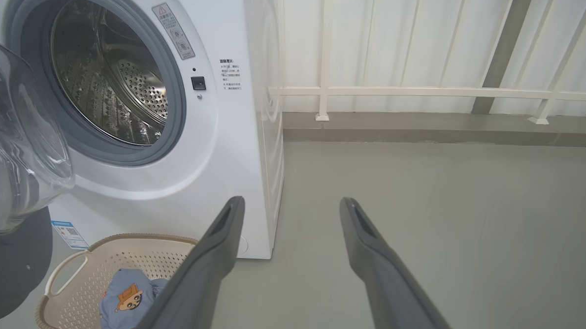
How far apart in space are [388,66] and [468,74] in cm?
41.7

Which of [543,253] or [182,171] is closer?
[182,171]

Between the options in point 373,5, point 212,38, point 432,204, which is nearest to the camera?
point 212,38

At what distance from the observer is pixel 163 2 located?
358 mm

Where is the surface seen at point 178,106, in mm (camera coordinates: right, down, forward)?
(-205, -103, 431)

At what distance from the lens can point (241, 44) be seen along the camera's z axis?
366 mm

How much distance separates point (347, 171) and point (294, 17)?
31.03 inches

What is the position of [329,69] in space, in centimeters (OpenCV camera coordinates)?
(18.6, -49.6, 131.2)

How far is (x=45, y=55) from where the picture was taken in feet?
1.505

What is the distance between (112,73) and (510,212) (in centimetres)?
132.6

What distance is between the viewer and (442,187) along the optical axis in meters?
0.914

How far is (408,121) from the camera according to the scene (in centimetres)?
130.8

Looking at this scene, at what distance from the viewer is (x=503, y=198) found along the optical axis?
2.775 feet

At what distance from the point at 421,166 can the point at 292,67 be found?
80.1 centimetres

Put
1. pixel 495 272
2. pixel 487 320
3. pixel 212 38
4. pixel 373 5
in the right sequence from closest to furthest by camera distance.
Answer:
pixel 212 38, pixel 487 320, pixel 495 272, pixel 373 5

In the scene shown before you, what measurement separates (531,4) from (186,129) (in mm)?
1632

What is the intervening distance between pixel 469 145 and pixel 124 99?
4.742ft

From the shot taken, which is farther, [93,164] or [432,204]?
[432,204]

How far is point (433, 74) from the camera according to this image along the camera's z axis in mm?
1283

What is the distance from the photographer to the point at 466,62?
49.95 inches

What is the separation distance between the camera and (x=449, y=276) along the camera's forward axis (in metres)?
0.585

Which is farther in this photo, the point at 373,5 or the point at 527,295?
the point at 373,5

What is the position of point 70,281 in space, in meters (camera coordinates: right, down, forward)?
(-0.458, 0.239, 0.450)
